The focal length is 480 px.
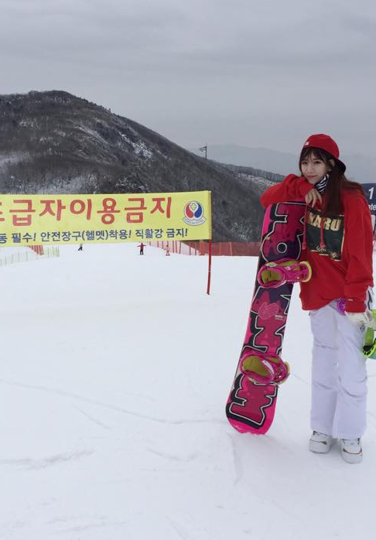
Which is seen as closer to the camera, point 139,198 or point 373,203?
point 139,198

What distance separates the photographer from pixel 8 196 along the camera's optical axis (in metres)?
7.71

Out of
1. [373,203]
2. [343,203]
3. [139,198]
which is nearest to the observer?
[343,203]

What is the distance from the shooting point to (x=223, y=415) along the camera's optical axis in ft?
12.4

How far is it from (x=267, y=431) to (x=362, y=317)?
3.80 feet

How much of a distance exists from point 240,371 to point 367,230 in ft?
4.31

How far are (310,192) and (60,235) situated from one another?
5472mm

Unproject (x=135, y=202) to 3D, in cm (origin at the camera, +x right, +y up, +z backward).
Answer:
(-90, 116, -823)

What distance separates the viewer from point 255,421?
344 centimetres

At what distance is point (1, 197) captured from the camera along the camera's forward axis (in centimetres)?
756

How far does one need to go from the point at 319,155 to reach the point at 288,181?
0.33 meters

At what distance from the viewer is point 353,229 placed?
2943 mm

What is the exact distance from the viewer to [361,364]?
304cm

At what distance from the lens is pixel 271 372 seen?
3314mm

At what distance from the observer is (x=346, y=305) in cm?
294

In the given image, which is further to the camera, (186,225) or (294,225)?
(186,225)

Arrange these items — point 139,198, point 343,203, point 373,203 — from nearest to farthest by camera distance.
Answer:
1. point 343,203
2. point 139,198
3. point 373,203

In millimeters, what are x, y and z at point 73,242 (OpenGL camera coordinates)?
(-1886, 450, -7830)

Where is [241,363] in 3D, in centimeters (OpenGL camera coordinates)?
(39, -68, -345)

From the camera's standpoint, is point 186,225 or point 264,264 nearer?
point 264,264

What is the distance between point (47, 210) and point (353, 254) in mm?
5911

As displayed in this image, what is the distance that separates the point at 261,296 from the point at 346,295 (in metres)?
0.69

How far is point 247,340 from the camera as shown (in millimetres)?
3471
